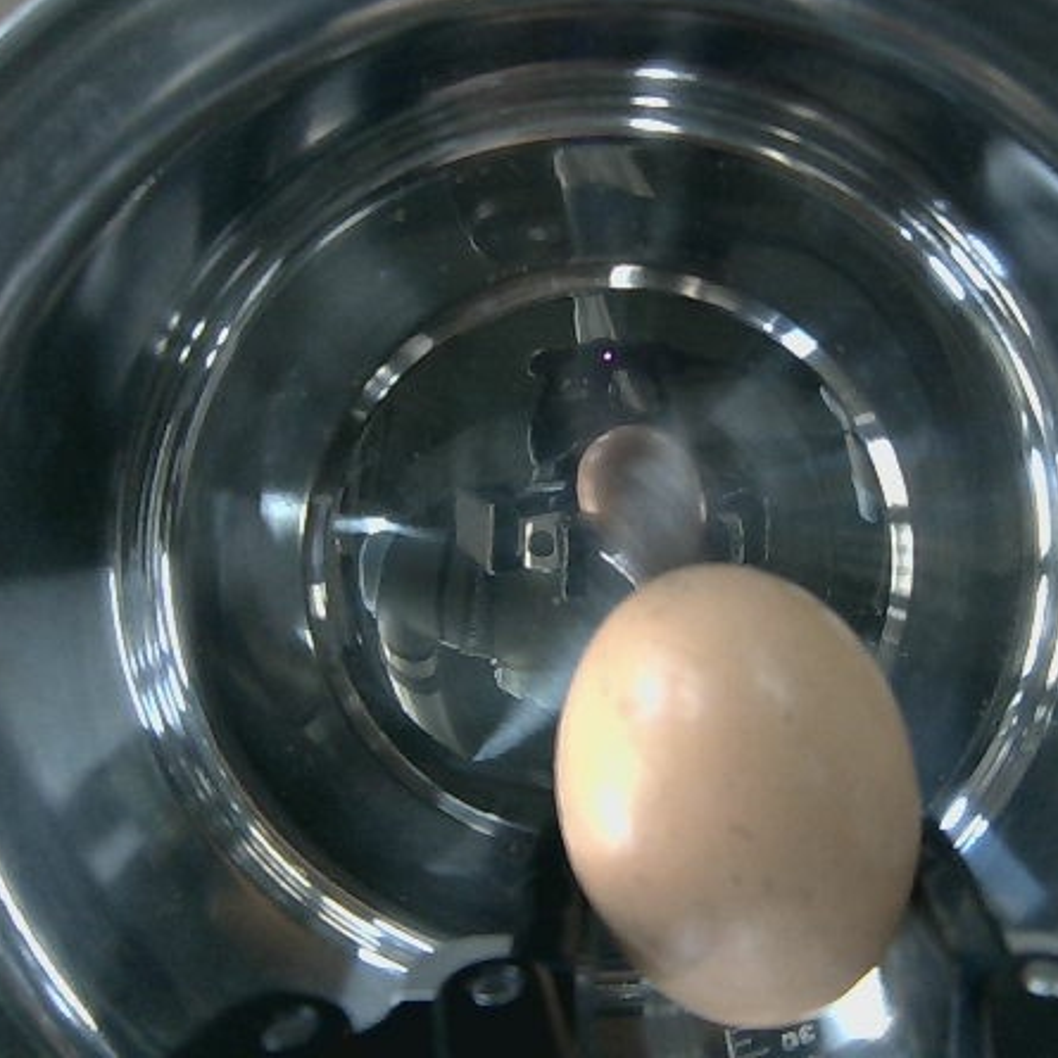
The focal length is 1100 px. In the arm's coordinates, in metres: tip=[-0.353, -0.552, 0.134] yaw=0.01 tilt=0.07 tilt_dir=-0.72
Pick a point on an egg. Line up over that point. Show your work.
Egg: at (738, 802)
Spot straight below the gripper: (738, 885)
Gap right in the picture: about -0.004 m
Gap up in the picture: about 0.026 m
Picture right, in the arm's axes = (cos(yaw), sin(yaw)) = (cos(0.01), sin(0.01)) = (1.000, 0.010)
Picture up, in the arm's axes = (-sin(yaw), cos(yaw)) = (-0.010, 1.000)
Move = gap right * picture right + gap up * picture up = -0.004 * (1.000, 0.010) + 0.026 * (-0.010, 1.000) = (-0.004, 0.026) m
Goal = tip + move = (-0.353, -0.552) + (-0.004, 0.026) = (-0.357, -0.526) m
Length of the move = sqrt((-0.004)^2 + 0.026^2) = 0.026 m
Lined up already (within 0.02 m)? 0.026 >= 0.02, so no
